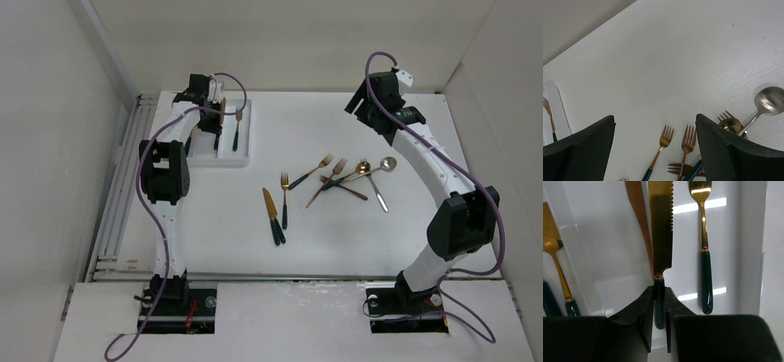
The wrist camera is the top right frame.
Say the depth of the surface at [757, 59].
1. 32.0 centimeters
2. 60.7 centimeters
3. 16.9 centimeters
1

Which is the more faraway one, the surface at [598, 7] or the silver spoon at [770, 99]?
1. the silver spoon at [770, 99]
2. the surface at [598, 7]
2

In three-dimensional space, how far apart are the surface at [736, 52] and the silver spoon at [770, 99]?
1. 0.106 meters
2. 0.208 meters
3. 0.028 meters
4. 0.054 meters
1

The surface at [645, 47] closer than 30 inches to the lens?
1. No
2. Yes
2

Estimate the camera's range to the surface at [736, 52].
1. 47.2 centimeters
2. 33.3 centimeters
2

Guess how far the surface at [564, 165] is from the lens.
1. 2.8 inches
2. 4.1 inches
1

